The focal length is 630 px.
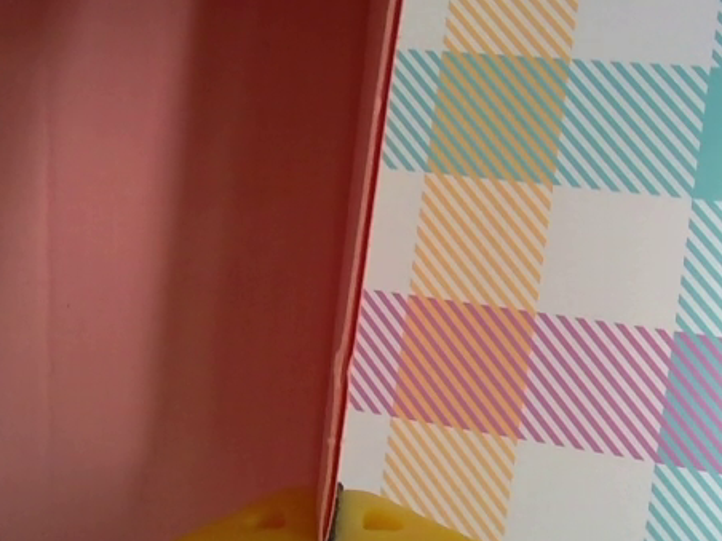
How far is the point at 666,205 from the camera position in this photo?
1.410ft

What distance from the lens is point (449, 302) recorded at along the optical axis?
447 mm

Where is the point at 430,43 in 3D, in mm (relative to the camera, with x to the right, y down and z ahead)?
(49, -162, 457)

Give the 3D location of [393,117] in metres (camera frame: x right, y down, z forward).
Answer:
(0.023, -0.110, 0.458)

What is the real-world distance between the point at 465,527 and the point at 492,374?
0.358ft

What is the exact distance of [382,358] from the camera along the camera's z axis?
0.451 m

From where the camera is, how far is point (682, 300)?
16.74 inches

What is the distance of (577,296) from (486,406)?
9.7 cm

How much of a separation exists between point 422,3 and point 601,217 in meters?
0.197

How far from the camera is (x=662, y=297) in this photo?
0.427m

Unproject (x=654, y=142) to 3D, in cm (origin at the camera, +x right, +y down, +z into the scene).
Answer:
(19.4, -8.5, 43.3)

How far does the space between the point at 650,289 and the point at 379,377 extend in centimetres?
19.1

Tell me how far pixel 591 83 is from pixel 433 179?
123 millimetres

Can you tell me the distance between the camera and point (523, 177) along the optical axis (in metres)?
0.444

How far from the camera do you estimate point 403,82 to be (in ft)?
1.504

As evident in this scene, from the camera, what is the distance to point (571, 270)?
1.431ft

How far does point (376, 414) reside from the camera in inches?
17.67

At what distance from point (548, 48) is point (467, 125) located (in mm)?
75
